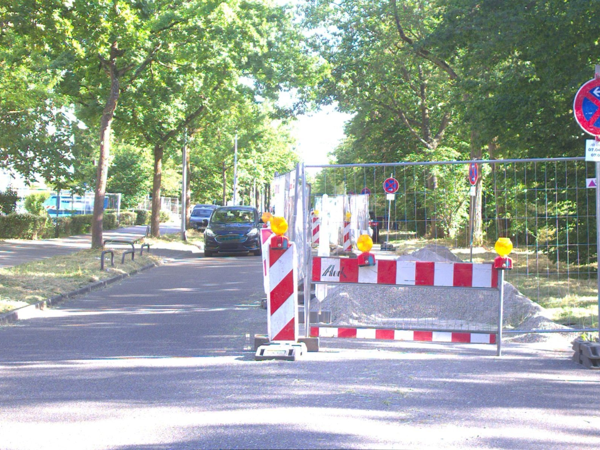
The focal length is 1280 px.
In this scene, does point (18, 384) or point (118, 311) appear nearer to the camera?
point (18, 384)

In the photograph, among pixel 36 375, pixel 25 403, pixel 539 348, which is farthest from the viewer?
pixel 539 348

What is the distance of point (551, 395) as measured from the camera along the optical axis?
1091 cm

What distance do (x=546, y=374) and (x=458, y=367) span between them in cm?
89

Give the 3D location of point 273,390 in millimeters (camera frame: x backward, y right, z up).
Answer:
(-10888, -220, -1393)

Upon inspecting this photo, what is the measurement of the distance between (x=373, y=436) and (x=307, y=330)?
24.4 ft

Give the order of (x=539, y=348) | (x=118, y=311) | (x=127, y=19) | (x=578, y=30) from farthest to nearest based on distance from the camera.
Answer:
(x=127, y=19) → (x=578, y=30) → (x=118, y=311) → (x=539, y=348)

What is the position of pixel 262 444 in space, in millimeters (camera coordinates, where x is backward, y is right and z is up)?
(-8358, -244, -1415)

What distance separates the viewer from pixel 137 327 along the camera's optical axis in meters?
17.0

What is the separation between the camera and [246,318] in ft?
59.2

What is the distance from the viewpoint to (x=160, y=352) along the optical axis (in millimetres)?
14074

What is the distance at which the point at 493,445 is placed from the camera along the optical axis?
27.5 feet

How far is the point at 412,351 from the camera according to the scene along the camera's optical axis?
13.9 m

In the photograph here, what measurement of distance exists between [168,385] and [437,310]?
7754 mm

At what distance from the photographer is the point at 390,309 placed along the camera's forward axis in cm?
1831

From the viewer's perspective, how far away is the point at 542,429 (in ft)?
29.9

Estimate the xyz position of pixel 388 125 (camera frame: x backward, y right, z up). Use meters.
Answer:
(-64.14, 4.43, 4.95)

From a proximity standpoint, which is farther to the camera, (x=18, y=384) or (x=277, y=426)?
(x=18, y=384)

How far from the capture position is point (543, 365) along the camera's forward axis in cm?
1306

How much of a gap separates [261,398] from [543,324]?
723cm

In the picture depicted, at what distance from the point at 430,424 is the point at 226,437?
60.1 inches

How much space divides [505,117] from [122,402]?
18.0 meters
